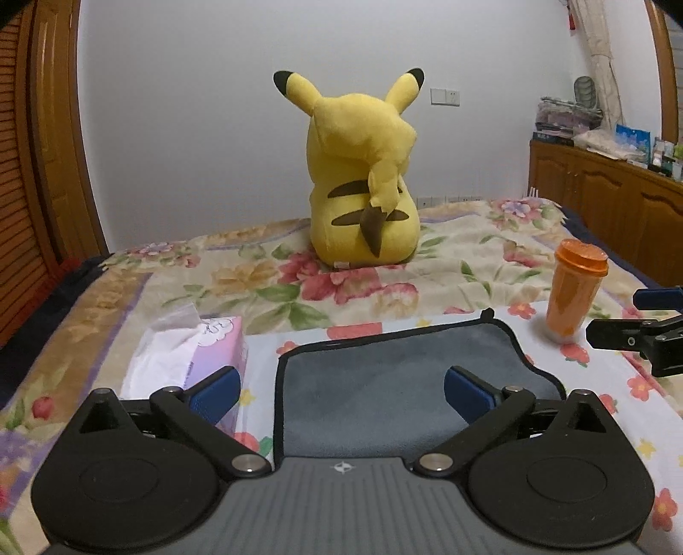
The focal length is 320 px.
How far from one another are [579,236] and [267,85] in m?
1.438

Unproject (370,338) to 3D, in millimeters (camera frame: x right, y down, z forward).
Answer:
(33, 55, 407)

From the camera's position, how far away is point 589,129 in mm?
1166

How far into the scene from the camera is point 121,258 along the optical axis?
0.701m

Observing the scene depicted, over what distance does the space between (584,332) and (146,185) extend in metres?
1.839

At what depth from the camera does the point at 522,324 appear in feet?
1.378

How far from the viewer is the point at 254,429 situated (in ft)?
0.967

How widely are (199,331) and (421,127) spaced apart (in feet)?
5.074

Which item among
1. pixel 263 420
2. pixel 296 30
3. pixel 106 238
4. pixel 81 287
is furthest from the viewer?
pixel 106 238

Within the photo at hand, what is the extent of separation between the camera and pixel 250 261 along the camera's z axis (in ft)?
2.343

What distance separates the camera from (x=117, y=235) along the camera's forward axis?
1463 mm

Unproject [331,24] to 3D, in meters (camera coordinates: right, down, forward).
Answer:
(-0.068, -1.306, 1.115)

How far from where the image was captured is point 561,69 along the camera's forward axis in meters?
1.251

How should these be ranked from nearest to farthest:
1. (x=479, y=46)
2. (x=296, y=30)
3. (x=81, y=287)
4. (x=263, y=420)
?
(x=263, y=420), (x=81, y=287), (x=296, y=30), (x=479, y=46)

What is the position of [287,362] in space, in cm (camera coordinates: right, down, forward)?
(-6.8, 7.9, 36.8)

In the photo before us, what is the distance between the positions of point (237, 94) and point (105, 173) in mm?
846

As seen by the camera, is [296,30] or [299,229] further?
[296,30]

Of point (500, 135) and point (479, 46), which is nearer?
point (479, 46)

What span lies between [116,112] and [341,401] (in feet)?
5.857

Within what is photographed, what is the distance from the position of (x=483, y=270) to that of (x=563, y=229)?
45.3 cm

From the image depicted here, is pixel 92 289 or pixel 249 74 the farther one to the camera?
pixel 249 74

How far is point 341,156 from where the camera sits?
0.547 m

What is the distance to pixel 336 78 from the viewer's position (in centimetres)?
127.5
